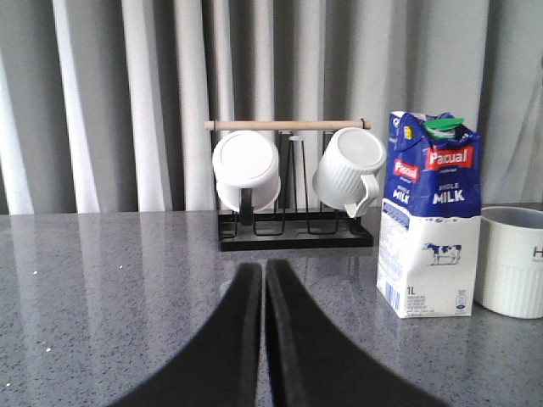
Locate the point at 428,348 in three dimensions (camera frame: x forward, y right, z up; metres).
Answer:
(0.378, 0.141, -0.147)

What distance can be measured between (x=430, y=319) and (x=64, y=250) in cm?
48.5

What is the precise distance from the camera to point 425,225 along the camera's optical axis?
39.3 cm

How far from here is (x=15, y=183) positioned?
728mm

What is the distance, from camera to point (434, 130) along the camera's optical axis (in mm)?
390

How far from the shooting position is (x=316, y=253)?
58.1 cm

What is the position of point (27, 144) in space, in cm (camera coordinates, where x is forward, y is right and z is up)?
(71.6, -41.7, 6.9)

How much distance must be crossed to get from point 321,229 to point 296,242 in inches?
3.33

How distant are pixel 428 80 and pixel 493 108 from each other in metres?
0.14

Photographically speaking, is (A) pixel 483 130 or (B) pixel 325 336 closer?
(B) pixel 325 336

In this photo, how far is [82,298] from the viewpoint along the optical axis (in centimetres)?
46.5

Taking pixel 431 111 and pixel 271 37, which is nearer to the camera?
pixel 271 37

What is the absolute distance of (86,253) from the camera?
1.912 feet

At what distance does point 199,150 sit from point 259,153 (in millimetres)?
237

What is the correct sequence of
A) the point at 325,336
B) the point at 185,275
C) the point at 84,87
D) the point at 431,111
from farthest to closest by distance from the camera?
the point at 431,111, the point at 84,87, the point at 185,275, the point at 325,336

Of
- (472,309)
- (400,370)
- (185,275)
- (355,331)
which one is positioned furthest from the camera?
(185,275)

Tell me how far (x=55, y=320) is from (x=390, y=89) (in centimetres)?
62.8

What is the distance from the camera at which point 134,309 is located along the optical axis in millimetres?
441

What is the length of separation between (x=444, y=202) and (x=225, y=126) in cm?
33.1

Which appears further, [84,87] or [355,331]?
[84,87]

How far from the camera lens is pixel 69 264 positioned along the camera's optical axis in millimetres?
547

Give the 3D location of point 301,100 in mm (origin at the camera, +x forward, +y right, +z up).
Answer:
(746, 53, 151)

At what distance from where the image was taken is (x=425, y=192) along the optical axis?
0.39 meters
